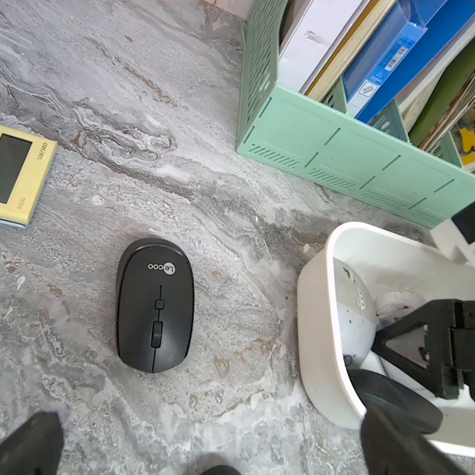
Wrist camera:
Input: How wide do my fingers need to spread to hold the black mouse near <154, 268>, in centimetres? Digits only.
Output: 5.4
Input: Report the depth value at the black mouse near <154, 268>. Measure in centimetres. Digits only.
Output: 23.6
